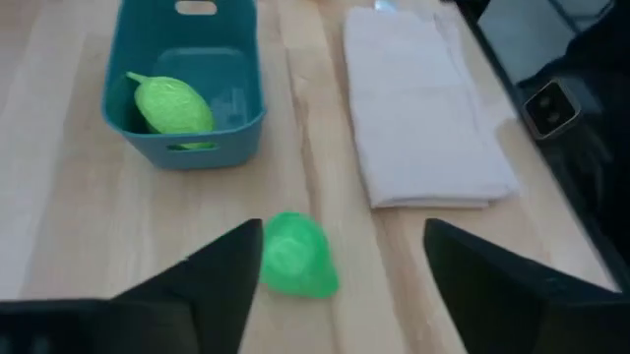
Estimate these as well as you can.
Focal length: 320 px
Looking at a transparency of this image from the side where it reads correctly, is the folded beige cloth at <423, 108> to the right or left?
right
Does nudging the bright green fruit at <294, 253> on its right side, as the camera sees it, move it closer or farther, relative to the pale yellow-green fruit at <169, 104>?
closer
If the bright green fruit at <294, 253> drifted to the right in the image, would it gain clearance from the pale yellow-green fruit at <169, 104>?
yes
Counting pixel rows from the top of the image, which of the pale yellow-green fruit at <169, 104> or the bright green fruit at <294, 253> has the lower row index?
the pale yellow-green fruit
